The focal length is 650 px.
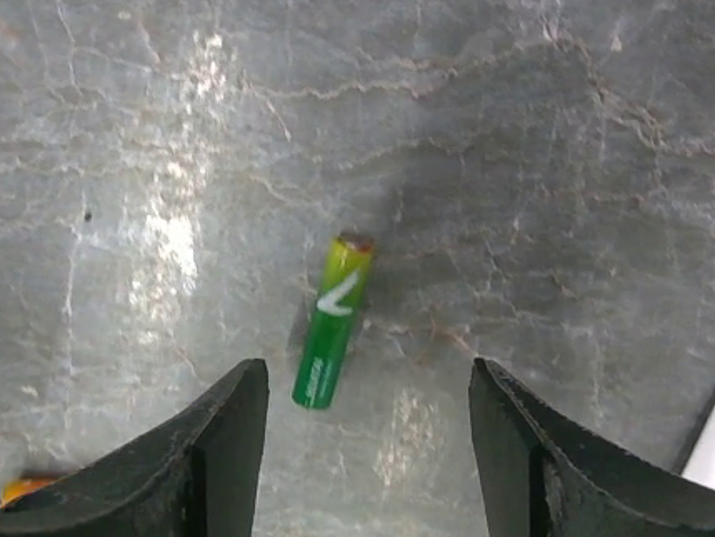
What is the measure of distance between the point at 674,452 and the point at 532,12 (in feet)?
0.38

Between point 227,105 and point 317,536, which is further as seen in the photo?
point 317,536

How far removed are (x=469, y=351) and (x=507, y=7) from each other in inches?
3.13

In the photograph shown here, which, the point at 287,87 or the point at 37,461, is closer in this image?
the point at 287,87

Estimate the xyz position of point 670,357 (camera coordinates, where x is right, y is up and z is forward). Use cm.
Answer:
(7.7, -2.2, 15.7)

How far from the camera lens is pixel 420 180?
0.497 feet

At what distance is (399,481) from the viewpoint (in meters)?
0.17

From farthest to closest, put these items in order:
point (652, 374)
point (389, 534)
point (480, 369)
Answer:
point (389, 534) > point (652, 374) > point (480, 369)

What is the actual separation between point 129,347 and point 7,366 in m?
0.04

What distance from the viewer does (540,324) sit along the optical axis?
158 millimetres

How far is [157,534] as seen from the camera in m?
0.07

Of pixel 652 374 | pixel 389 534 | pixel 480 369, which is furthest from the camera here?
pixel 389 534

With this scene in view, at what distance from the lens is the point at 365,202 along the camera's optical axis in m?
0.15

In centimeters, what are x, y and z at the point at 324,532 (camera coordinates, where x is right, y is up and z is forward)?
(-0.9, -7.5, 18.1)

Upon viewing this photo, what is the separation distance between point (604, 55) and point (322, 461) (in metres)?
0.12

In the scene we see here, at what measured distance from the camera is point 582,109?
14.4 centimetres

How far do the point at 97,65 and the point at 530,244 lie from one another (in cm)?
10.8

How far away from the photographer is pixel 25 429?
18.1 centimetres

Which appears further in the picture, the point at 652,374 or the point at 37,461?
the point at 37,461

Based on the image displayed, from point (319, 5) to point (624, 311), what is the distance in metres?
0.10

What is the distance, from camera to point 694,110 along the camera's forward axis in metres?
0.14

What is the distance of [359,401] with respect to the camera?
0.17 m

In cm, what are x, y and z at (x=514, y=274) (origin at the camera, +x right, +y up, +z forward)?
(3.8, -0.1, 15.5)
